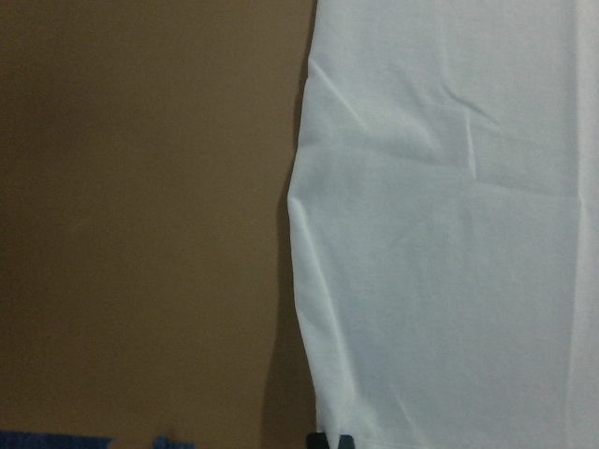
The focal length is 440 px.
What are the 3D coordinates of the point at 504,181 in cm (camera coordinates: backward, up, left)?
(-20.5, 2.2, -9.7)

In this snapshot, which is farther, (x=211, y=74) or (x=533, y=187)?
(x=533, y=187)

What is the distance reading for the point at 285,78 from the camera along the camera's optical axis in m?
0.190

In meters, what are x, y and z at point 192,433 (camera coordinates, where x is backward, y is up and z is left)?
(-0.159, -0.076, 0.039)

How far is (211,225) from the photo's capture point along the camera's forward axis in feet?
0.567

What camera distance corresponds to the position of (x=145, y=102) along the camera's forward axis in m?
0.175

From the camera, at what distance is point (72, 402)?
0.153 metres

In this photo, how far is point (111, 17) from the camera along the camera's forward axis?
0.582 feet

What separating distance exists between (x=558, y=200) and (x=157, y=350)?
19.4 cm

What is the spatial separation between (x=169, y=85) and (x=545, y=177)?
178 mm

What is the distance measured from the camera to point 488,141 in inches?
8.15

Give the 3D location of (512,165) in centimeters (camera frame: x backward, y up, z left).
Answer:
(-20.8, 3.0, -10.1)

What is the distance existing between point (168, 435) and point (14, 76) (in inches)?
5.79

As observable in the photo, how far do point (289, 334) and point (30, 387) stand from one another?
0.093 meters

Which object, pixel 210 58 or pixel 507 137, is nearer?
pixel 210 58

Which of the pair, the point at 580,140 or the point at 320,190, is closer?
the point at 320,190

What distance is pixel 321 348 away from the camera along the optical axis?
0.173m

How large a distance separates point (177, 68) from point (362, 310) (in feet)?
0.413

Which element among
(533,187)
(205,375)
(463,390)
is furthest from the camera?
(533,187)

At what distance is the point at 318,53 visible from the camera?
0.637 feet

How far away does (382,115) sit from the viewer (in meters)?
0.197

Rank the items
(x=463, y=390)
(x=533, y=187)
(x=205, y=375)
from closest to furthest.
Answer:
(x=205, y=375) → (x=463, y=390) → (x=533, y=187)

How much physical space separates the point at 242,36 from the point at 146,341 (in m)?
0.132
